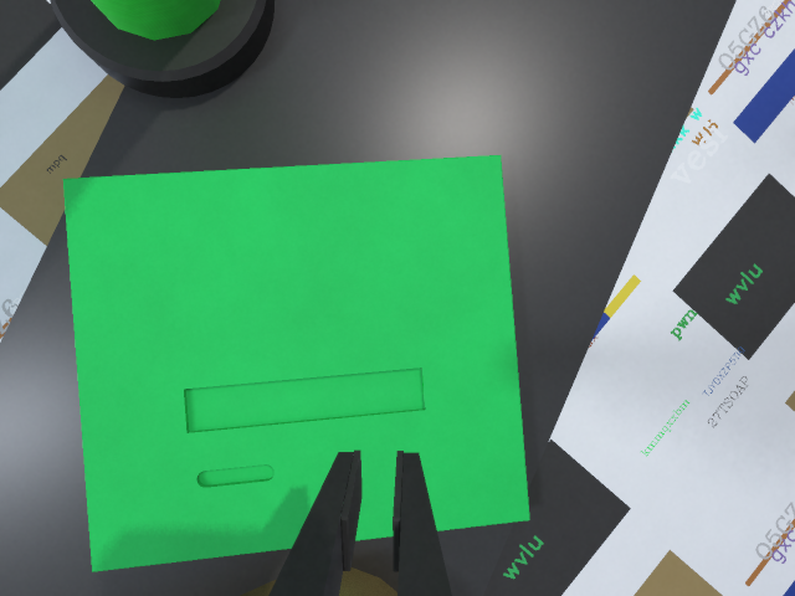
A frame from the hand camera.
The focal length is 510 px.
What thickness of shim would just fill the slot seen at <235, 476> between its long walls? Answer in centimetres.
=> 0.7
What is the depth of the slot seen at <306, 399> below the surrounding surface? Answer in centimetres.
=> 0.3
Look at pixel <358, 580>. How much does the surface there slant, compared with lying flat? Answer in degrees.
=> 90
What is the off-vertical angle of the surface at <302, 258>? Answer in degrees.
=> 90
